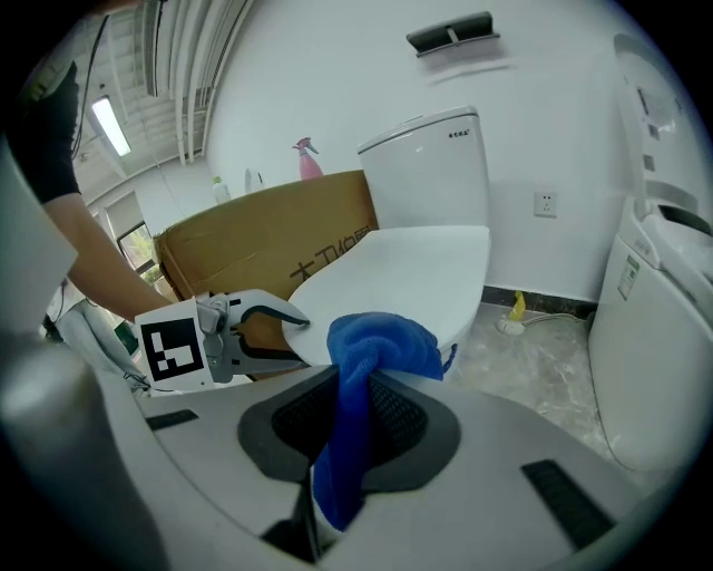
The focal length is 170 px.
Q: Give the depth of the point at <352, 345> relative to the camera.
1: 47.4 cm
2: 10.6 cm
3: 5.0 cm
4: 22.4 cm
A: 2
Q: farther from camera: the lid at <412, 263> or the cloth at <378, 340>?
1: the cloth
2: the lid
A: 2
Q: Distance of the point at <292, 361> from the lens?
1: 68.8 cm
2: 46.4 cm
3: 31.3 cm
4: 21.1 cm
A: 4
Q: farther from camera: the point at <263, 249> or the point at <298, 335>?
1: the point at <263, 249>
2: the point at <298, 335>
A: 1
Q: If you measured from the camera, would the point at <205, 317> or the point at <206, 243> be closer?
1: the point at <205, 317>
2: the point at <206, 243>
A: 1
